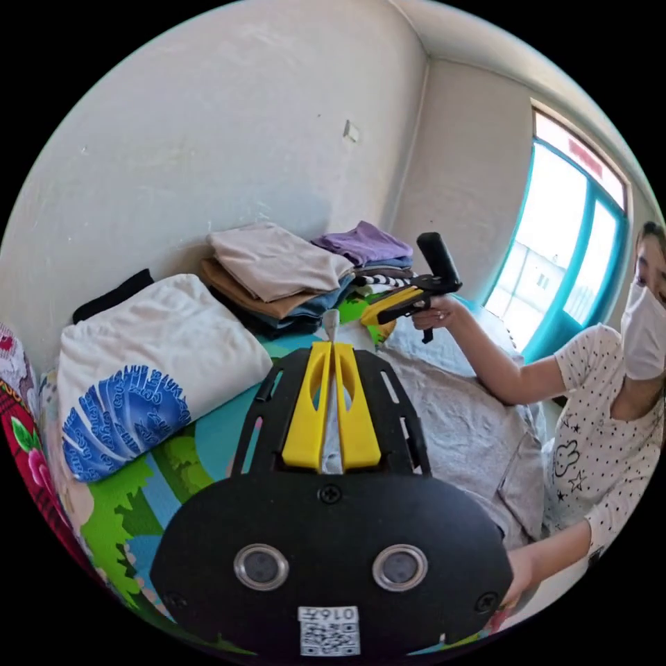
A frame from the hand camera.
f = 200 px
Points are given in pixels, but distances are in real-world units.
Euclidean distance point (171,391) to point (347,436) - 27.2 cm
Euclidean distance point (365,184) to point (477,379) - 128.7 cm
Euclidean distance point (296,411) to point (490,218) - 215.9 cm
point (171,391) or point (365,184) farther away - Point (365,184)
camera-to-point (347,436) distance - 6.7 cm
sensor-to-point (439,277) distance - 32.4 cm
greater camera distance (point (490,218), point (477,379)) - Point (490,218)
